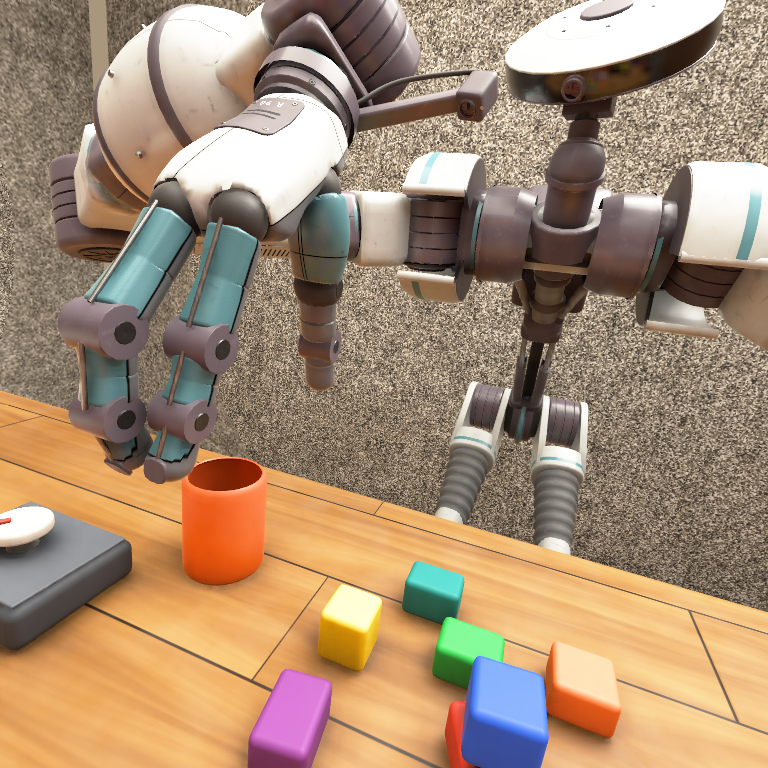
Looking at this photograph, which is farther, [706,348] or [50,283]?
[50,283]

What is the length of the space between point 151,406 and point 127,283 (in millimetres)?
49

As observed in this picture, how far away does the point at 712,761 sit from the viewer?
0.291 m

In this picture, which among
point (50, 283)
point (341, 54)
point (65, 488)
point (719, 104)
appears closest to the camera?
point (341, 54)

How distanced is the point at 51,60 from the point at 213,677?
2.504 meters

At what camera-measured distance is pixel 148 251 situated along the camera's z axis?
0.176 m

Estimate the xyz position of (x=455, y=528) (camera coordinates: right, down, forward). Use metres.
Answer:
(0.085, 0.172, 0.521)

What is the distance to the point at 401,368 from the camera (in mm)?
1784

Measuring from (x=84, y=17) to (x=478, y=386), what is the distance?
2.365 m

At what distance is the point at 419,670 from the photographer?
0.333 meters

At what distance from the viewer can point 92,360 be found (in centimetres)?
16.7

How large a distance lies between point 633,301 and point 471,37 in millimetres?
1024

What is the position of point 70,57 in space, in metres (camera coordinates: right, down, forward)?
(-1.346, -1.402, 1.885)

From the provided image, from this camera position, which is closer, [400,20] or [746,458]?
[400,20]

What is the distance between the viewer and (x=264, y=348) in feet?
6.516

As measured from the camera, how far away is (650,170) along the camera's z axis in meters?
1.364

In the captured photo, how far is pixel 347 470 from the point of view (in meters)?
1.976

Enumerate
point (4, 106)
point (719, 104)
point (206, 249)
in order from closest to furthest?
point (206, 249) < point (719, 104) < point (4, 106)

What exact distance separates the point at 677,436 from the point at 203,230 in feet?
5.620

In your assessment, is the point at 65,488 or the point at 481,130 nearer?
the point at 65,488

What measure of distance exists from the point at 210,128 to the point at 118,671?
0.393 m

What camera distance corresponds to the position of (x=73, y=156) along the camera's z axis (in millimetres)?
522

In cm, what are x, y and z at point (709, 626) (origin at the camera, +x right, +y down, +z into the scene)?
(30.5, 22.7, 41.1)
